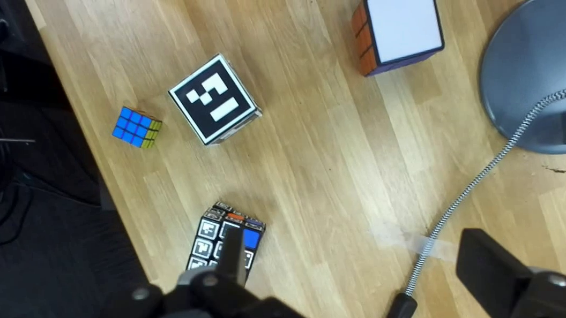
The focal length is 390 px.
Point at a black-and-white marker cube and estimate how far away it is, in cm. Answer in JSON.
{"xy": [214, 100], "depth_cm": 32.8}
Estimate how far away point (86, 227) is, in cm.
117.0
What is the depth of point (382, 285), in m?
0.400
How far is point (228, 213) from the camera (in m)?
0.372
